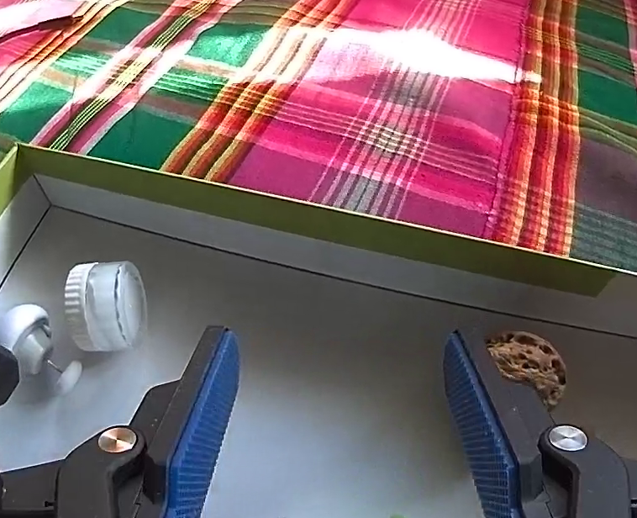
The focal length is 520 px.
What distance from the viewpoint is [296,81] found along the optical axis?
0.224 metres

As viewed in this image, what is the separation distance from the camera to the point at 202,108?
216 mm

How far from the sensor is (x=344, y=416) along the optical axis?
0.473 ft

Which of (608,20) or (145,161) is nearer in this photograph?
(145,161)

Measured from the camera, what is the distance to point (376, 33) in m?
0.243

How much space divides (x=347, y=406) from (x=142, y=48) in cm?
20.9

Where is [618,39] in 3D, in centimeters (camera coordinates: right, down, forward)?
(18.1, -12.8, 25.2)

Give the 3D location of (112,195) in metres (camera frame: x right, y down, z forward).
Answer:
(-0.071, -0.021, 0.168)

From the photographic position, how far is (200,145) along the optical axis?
0.667 ft

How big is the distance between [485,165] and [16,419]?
0.639 feet

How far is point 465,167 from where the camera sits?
19.5 centimetres

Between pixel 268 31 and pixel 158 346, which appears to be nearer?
pixel 158 346

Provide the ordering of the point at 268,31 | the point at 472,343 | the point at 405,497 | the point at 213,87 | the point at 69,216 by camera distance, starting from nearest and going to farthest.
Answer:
the point at 472,343 < the point at 405,497 < the point at 69,216 < the point at 213,87 < the point at 268,31

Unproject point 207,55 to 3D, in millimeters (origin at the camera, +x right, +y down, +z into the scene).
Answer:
(-56, -99, 237)

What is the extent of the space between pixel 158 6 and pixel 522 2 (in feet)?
0.725

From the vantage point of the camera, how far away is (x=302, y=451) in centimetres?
13.9

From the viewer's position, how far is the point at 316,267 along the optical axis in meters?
0.165

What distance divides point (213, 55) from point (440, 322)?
0.555 ft

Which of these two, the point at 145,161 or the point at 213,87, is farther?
the point at 213,87

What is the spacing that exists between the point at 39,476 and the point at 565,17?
32.6cm

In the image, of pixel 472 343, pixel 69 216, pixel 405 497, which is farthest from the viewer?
pixel 69 216

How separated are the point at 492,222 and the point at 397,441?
0.087 meters

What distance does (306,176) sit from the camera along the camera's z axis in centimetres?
19.4
